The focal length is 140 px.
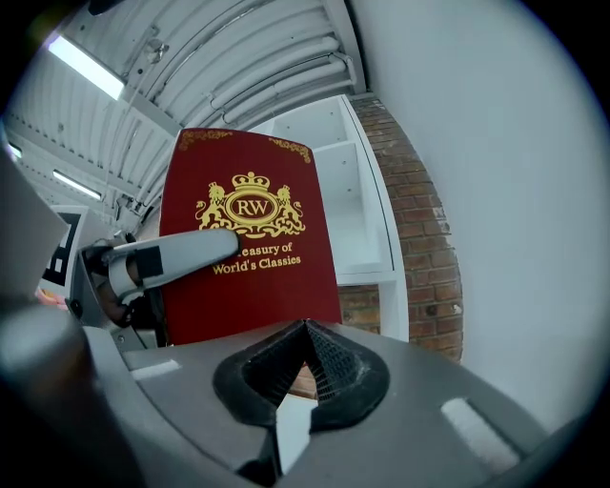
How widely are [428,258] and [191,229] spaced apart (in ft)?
2.061

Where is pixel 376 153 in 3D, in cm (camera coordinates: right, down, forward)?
(35.6, -46.1, 60.6)

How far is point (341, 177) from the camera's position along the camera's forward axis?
41.2 cm

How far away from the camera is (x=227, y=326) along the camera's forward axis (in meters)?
0.118

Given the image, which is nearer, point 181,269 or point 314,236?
point 181,269

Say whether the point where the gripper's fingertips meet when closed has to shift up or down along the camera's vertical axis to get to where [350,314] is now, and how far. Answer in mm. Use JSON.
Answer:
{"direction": "down", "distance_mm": 188}

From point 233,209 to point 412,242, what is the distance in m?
0.565

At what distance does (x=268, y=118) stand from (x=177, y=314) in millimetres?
1440

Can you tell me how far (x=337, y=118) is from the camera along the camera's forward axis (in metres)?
0.458

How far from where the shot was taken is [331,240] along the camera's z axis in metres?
0.506

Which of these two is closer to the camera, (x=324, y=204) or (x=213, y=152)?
(x=213, y=152)

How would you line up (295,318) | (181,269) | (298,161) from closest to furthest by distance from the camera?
(181,269), (295,318), (298,161)

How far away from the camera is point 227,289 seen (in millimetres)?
123

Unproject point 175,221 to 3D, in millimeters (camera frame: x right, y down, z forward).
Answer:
(-128, -24, 113)

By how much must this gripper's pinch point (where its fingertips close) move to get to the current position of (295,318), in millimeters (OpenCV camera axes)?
(-3, 22, 33)

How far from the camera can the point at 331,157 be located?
34.2 centimetres

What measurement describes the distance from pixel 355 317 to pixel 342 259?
21.3 cm

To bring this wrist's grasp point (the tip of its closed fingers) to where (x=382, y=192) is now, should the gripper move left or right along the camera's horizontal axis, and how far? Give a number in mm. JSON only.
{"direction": "right", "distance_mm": 151}

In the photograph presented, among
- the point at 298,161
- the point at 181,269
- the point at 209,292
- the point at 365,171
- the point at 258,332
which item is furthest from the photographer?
the point at 365,171

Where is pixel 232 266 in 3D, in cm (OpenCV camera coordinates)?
(-7.0, 1.9, 12.7)

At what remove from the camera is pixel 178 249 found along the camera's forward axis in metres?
0.097

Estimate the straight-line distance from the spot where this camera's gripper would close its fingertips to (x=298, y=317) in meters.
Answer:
0.040

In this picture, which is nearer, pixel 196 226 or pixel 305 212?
pixel 196 226

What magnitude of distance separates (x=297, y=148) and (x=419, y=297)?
55.4 cm

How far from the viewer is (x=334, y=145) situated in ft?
1.019

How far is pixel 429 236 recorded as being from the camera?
0.437m

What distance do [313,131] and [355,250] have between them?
1.720 ft
